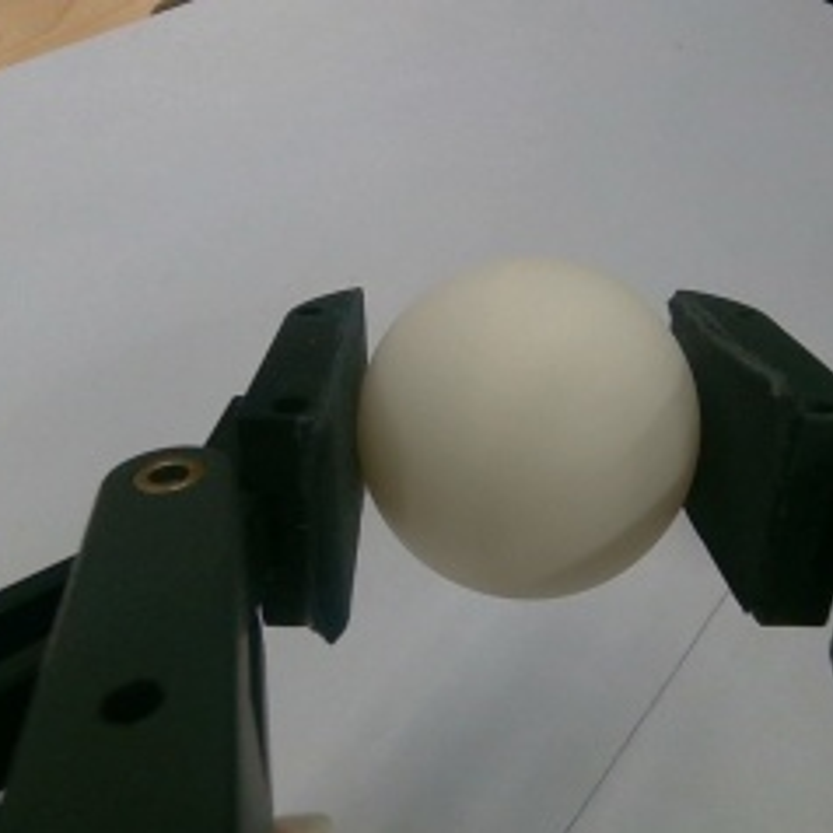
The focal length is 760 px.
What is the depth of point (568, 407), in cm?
8.9
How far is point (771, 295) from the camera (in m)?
0.263
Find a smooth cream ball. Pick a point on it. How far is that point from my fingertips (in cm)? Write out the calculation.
Where the fingertips would meet: pixel (501, 387), depth ≈ 10.8 cm
Smooth cream ball: pixel (526, 393), depth ≈ 8.9 cm
Forward = object depth - fingertip depth = 8.9 - 10.8 = -1.9 cm
Right of the fingertips ≈ 0.2 cm
Down from the fingertips ≈ 0.1 cm
Straight-line distance = √(forward² + right² + down²) = √((-1.9)² + 0.2² + 0.1²) = 1.9 cm
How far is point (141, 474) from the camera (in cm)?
7.7
